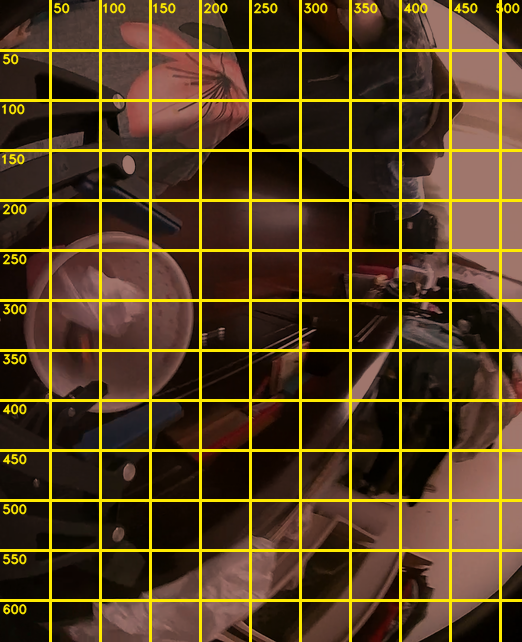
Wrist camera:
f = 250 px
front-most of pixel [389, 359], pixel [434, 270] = pixel [389, 359]
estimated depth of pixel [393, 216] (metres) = 1.939
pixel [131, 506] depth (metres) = 0.199
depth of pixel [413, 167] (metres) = 0.564
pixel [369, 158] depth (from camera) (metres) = 0.716
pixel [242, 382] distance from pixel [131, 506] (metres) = 0.399
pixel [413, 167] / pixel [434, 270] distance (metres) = 2.117
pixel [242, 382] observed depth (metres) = 0.573
